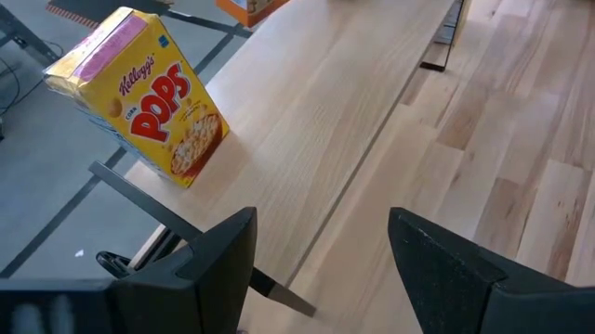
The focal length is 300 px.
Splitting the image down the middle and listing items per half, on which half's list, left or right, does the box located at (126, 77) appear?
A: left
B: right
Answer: A: left
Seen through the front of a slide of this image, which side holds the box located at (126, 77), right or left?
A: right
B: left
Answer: B: left
